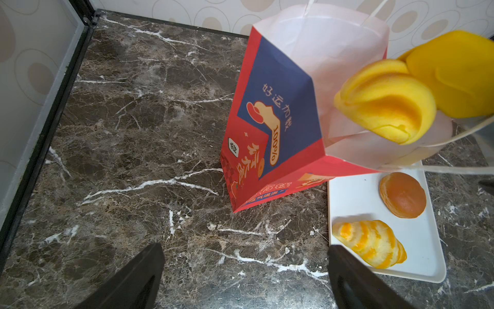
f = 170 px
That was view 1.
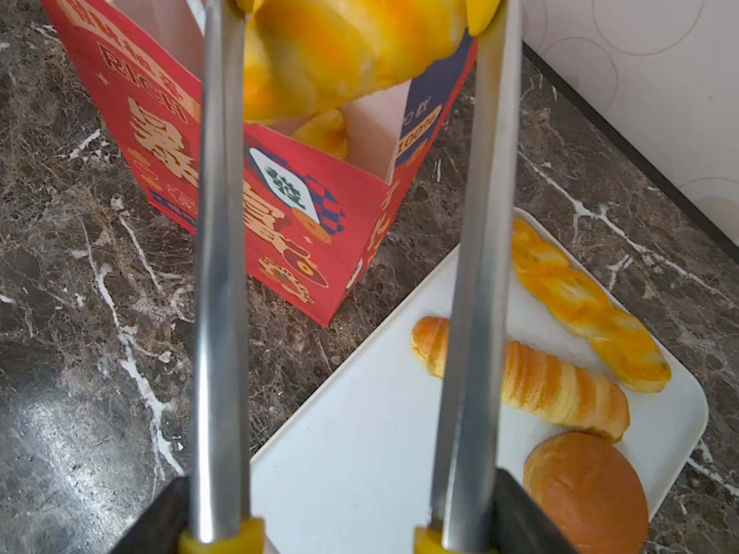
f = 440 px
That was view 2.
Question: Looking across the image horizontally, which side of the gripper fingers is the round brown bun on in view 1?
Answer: right

